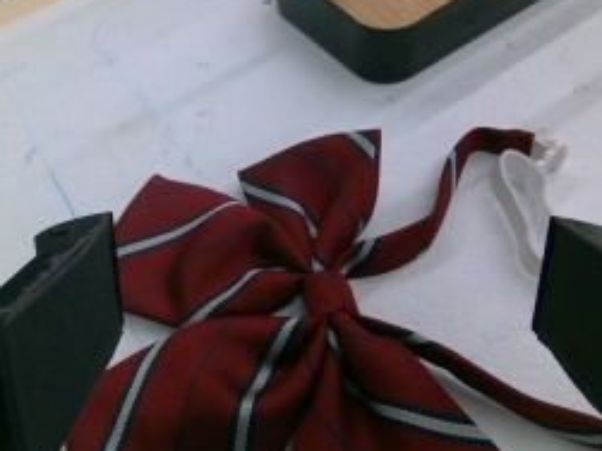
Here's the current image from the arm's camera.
Q: If I'm looking through this camera, how far away is the surface at <356, 3>? Reply in plain English.
A: 25.7 cm.
Q: What distance is the surface at <236, 349> from the camera at? Reply in plain English.
A: The surface at <236, 349> sits about 16.5 cm away.
Q: Can you tell me which is farther away, the surface at <190, 147> or the surface at <265, 315>? Reply in plain English.
A: The surface at <190, 147> is further.
Q: I'd like the distance from the camera to the surface at <358, 82>. Reply in plain English.
A: 24.2 cm or so.
Q: The surface at <147, 233> — depth? Reply in plain English.
A: Looks like 19.7 cm.
Q: What's the distance between the surface at <236, 349> and the surface at <593, 313>? Reply in plain English.
A: Best guess: 10.6 cm.
Q: Distance of the surface at <147, 233> relative to the surface at <358, 82>? Reply in plain English.
A: It's about 11.9 cm.
